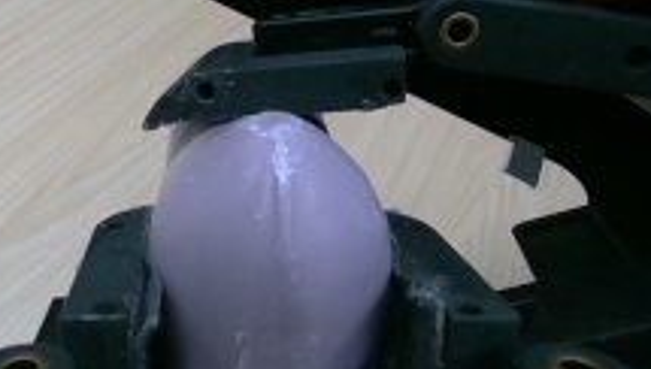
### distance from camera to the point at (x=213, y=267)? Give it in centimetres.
Around 8 centimetres.

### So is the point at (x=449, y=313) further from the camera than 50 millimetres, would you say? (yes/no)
Yes.

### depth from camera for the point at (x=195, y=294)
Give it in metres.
Looks like 0.08 metres.

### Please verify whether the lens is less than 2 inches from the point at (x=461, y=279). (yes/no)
No.

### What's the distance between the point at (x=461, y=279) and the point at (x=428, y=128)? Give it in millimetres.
It comes to 379 millimetres.

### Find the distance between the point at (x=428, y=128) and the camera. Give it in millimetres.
That's 460 millimetres.

